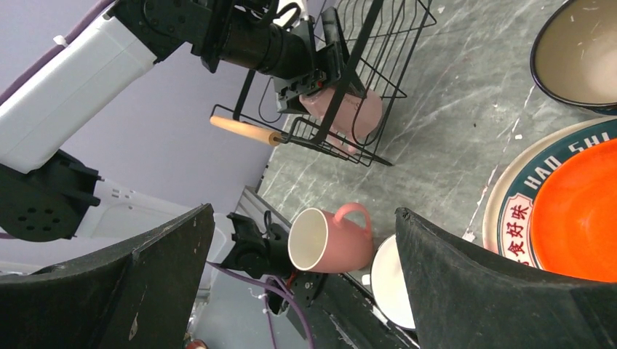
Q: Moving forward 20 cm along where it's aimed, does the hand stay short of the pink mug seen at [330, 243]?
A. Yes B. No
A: B
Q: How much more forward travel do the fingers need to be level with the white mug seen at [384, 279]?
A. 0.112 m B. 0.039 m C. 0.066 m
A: C
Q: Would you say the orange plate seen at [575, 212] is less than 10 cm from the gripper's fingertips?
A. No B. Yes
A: A
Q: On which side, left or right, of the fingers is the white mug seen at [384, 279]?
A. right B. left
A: A
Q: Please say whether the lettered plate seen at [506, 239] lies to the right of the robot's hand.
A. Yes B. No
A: A
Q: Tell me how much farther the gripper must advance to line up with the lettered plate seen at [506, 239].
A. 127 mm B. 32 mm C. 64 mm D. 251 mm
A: C
